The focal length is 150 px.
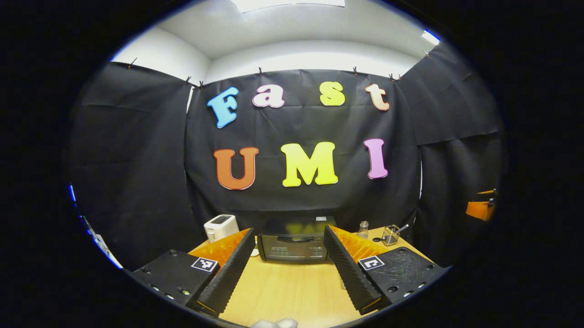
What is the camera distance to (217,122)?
2.846ft

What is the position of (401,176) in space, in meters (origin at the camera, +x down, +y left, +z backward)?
(0.074, -0.730, -0.761)

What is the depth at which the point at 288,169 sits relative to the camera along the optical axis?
828mm

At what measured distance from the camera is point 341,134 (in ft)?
2.697

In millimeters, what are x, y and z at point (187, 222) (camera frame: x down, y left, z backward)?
(415, 686, -723)

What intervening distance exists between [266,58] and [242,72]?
25.1 cm

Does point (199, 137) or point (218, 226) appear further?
point (199, 137)

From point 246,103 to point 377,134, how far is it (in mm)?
893

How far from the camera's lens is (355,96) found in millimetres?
824

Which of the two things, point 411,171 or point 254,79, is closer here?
point 411,171

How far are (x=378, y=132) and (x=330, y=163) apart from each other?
40.1cm

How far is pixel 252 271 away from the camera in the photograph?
1.362ft

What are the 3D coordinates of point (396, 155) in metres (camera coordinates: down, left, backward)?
(-0.087, -0.700, -0.777)

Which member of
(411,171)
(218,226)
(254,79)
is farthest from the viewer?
(254,79)

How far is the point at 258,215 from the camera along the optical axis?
804 mm

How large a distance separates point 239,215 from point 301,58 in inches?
56.26

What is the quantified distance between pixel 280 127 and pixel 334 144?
13.33 inches

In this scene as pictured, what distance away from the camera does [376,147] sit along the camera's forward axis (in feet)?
2.599

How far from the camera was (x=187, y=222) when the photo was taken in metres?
0.722

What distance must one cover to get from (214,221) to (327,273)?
0.595 metres

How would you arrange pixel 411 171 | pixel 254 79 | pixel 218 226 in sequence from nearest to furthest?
1. pixel 218 226
2. pixel 411 171
3. pixel 254 79

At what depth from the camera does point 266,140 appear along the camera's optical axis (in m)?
0.846

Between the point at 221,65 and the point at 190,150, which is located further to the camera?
the point at 221,65
